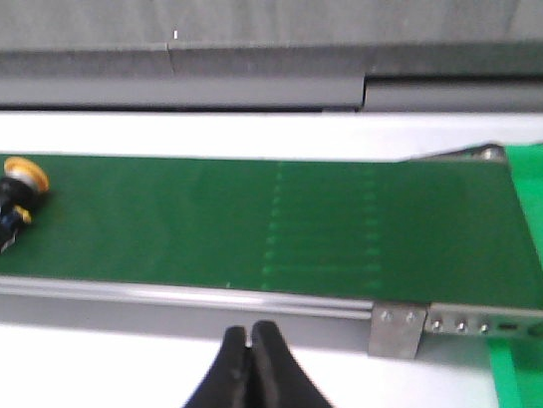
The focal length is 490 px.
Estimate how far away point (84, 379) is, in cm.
37.3
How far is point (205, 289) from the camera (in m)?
0.34
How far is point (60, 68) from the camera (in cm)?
56.9
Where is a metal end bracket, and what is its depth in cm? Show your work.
Pixel: (398, 328)
Endpoints: (371, 328), (420, 333)
Apparent span = sqrt((420 - 371)^2 + (333 - 328)^2) = 49 px
Physical span: about 3.2 cm
Distance from the camera = focal length * physical span / apparent span = 490 * 3.2 / 49 = 32.0 cm
